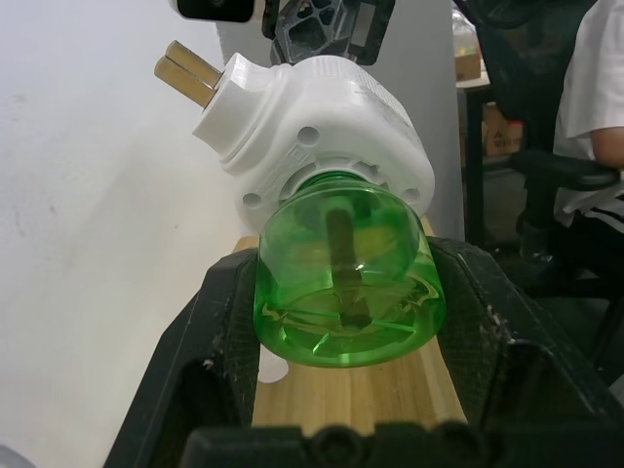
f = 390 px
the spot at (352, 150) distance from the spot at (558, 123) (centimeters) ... 96.7
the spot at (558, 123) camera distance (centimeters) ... 86.3
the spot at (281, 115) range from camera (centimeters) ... 10.0
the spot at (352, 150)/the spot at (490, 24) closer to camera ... spot at (352, 150)
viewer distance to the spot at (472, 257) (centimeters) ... 8.1
